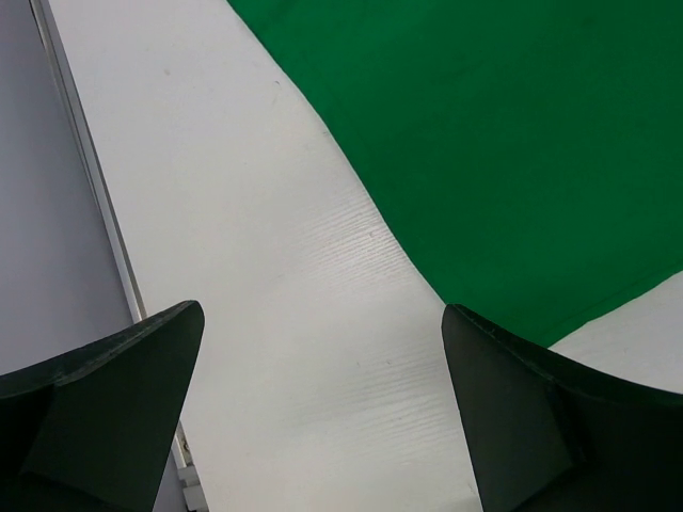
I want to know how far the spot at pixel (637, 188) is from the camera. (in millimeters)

Maybe 279 mm.

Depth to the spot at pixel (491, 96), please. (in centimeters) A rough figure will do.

Close to 31 cm.

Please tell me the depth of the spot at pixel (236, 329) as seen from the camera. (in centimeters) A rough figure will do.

Maybe 36 cm.

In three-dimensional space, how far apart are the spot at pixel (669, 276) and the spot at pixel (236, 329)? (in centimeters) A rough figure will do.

Looks like 33 cm.

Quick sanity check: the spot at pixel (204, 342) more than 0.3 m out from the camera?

yep

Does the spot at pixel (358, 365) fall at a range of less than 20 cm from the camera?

nope

